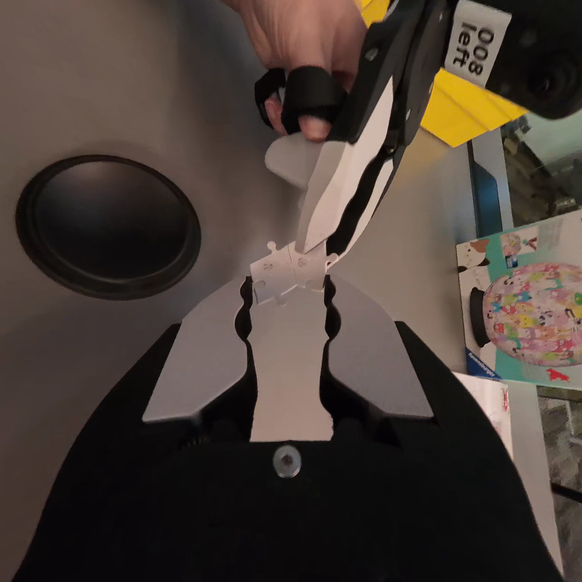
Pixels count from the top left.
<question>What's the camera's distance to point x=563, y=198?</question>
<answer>3500 millimetres</answer>
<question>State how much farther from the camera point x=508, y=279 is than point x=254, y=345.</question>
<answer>129 millimetres</answer>
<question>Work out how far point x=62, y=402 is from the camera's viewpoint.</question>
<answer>126 millimetres</answer>
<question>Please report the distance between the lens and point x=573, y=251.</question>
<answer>268 millimetres</answer>
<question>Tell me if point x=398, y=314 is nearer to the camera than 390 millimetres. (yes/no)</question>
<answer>yes</answer>
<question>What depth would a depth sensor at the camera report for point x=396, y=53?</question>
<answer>111 millimetres</answer>
